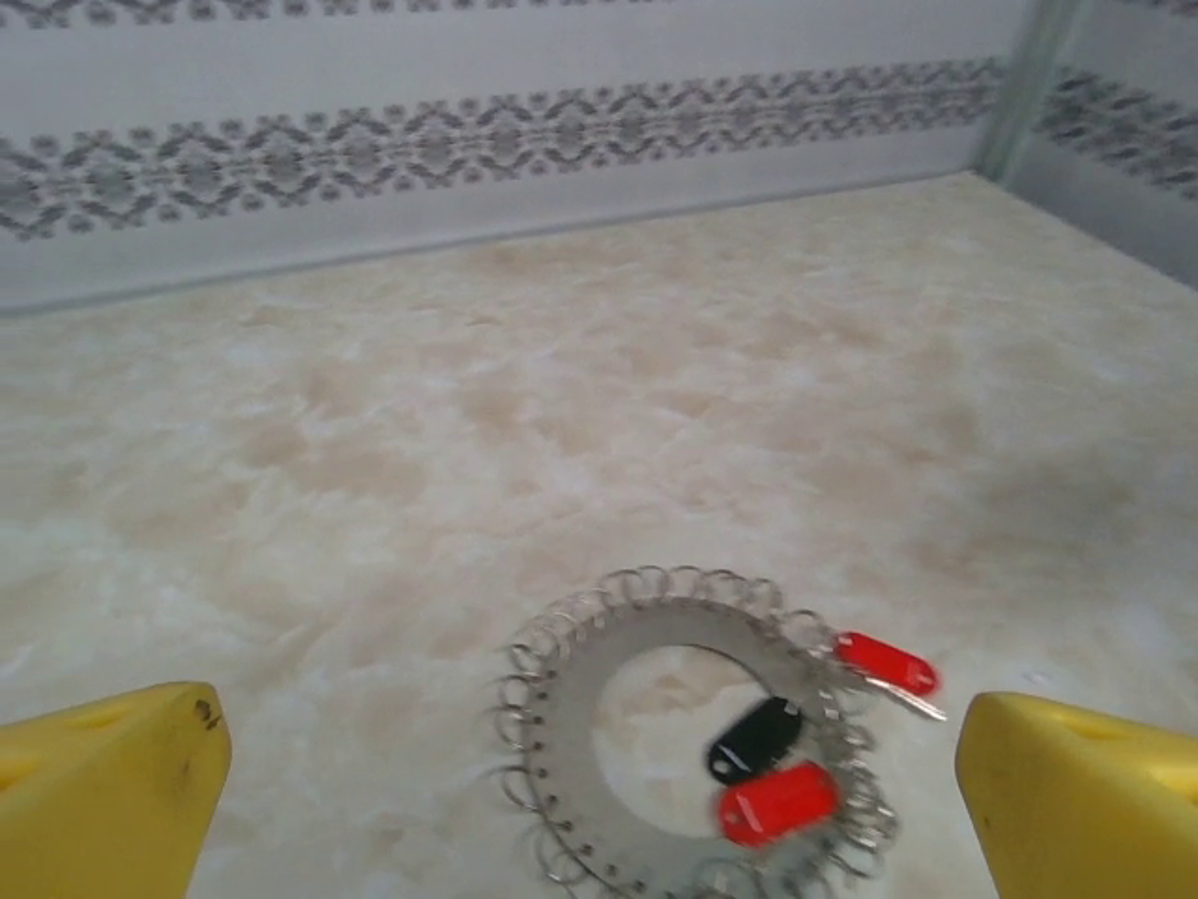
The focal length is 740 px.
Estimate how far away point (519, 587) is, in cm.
36.9
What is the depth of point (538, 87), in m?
0.604
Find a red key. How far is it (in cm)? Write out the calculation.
Pixel: (768, 806)
Endpoints: (720, 827), (833, 781)
Apparent span = √((833 − 720)² + (827 − 781)²) = 122 px
Physical span ≈ 5.1 cm
Depth = focal length × physical span ÷ apparent span = 740 × 5.1 ÷ 122 = 30.9 cm
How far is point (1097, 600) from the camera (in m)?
0.379
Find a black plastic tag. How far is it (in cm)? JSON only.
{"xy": [759, 740], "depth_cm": 31.1}
